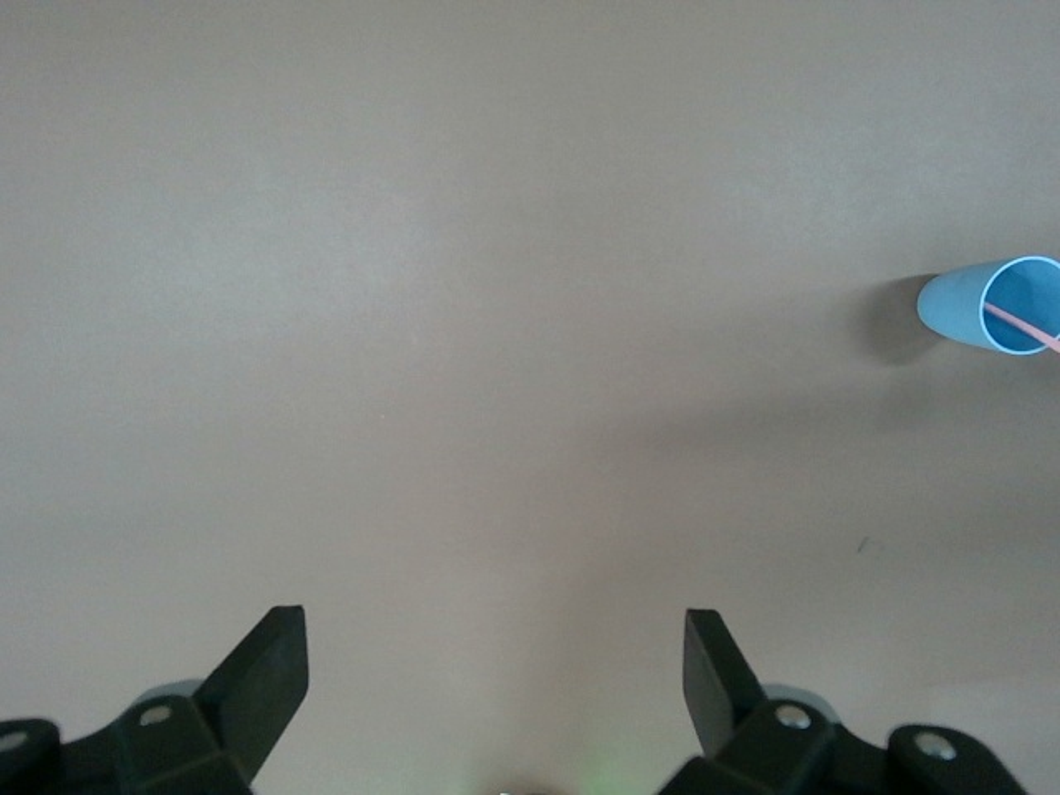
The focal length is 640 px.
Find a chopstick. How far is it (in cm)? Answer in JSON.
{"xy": [1024, 325], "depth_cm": 52.2}
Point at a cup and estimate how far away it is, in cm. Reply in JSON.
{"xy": [973, 308], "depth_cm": 51.5}
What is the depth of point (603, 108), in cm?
56.5
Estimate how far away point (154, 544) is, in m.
0.630
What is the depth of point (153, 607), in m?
0.642
